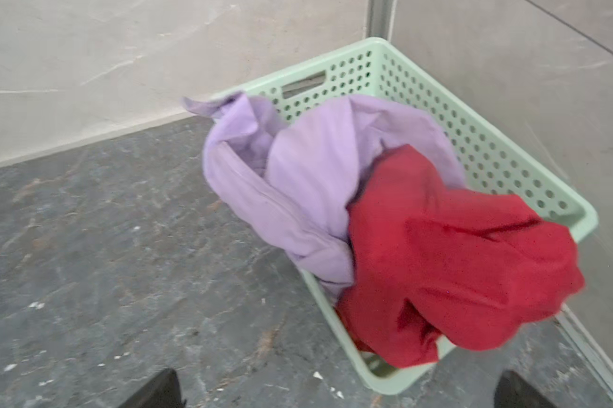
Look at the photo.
### Determine how far the end effector tips are from the mint-green basket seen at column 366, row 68. Give it in centimetres. Number only.
43.1

### How far is the fabric seen at column 467, row 268 from the end effector fingertips, in centimetres? Number only.
12.9

